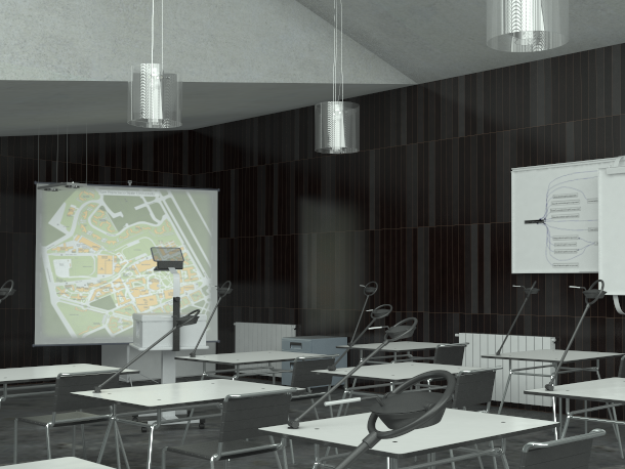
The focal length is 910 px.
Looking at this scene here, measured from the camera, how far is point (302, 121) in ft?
35.3

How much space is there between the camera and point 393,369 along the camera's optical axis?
18.0 ft

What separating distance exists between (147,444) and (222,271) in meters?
5.20

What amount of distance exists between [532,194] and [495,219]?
0.49 metres

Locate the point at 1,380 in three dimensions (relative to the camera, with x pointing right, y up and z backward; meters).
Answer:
(-1.66, -0.78, -4.97)

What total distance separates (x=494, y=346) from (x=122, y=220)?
450cm

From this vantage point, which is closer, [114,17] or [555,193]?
[114,17]

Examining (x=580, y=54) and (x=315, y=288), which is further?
(x=315, y=288)

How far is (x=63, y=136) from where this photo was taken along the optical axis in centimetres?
1115

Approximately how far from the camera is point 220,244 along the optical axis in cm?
1180

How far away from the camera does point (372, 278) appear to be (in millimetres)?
9779

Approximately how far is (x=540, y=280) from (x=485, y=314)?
71 cm

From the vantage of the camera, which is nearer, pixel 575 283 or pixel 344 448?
pixel 344 448

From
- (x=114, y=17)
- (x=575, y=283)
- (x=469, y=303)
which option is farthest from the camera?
(x=469, y=303)

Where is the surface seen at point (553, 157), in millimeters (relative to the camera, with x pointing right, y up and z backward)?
(2198, 706, -8180)

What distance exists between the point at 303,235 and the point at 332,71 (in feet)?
8.37

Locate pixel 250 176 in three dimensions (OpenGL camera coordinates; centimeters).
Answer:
(-77, 72, -1142)

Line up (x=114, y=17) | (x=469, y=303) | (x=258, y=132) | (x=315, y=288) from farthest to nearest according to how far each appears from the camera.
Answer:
1. (x=258, y=132)
2. (x=315, y=288)
3. (x=469, y=303)
4. (x=114, y=17)

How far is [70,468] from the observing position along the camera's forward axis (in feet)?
8.49

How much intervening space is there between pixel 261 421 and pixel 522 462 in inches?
64.4

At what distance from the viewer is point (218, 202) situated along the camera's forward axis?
1188cm

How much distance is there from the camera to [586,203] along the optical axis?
7.85m

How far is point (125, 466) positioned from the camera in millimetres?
5877
